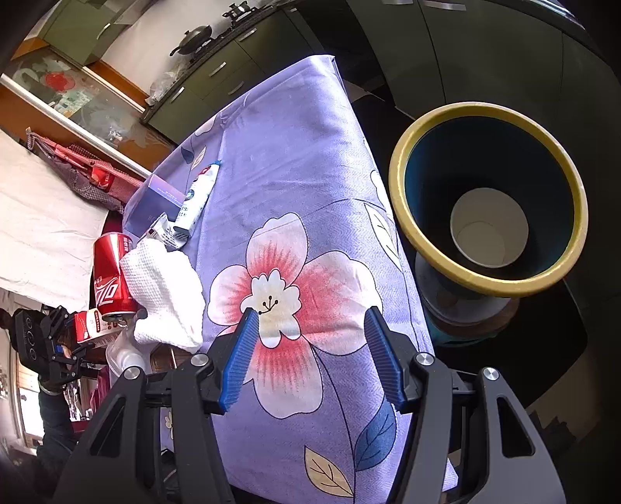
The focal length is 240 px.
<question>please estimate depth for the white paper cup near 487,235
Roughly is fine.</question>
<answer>Roughly 13 in.</answer>
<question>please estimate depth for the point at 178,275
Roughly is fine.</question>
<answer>Roughly 9 in.</answer>
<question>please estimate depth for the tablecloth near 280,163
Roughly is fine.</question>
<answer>Roughly 10 in.</answer>
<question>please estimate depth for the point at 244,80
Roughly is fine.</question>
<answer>Roughly 53 in.</answer>
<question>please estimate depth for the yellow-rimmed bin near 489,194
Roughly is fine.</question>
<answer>Roughly 11 in.</answer>
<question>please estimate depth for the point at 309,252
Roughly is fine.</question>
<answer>Roughly 8 in.</answer>
